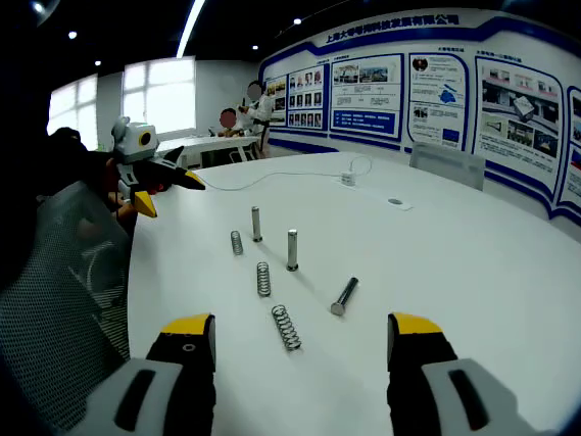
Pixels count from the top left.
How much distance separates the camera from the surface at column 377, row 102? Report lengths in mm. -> 2145
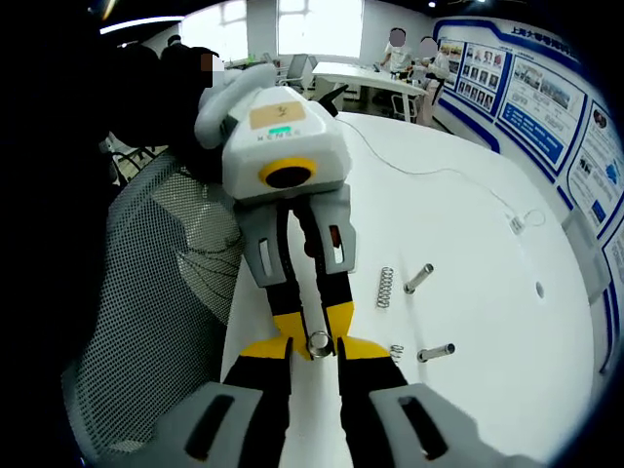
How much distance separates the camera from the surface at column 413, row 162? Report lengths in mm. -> 444
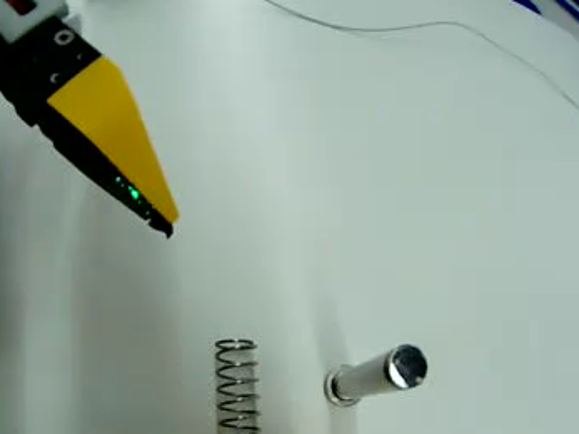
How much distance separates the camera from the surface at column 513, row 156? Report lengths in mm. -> 227
